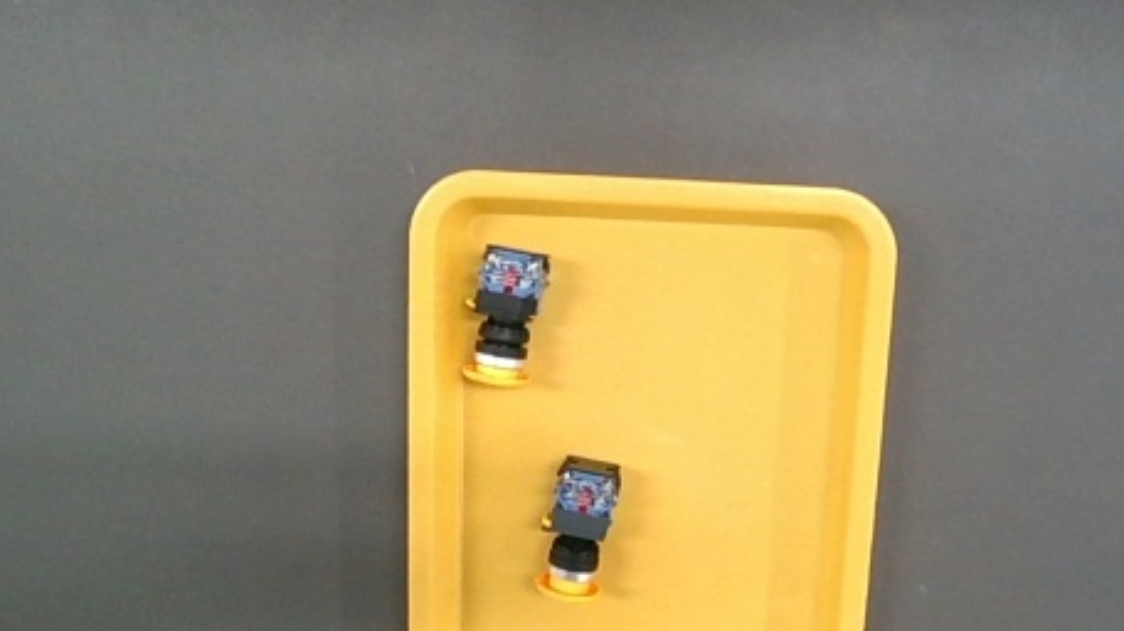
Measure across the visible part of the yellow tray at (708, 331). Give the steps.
Actual size ~ 26.4 cm
Opposite edges: (410, 450), (875, 475)
Size in pixels = sqrt((875 - 410)**2 + (475 - 450)**2) = 466 px
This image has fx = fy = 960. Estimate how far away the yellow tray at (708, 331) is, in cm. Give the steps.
Depth = focal length * actual size / size in pixels = 960 * 26.4 / 466 = 54.4 cm
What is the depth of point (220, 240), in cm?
55.5
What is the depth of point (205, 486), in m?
0.580
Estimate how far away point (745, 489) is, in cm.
56.9
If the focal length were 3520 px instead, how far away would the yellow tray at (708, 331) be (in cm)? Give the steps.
Depth = focal length * actual size / size in pixels = 3520 * 26.4 / 466 = 199.4 cm
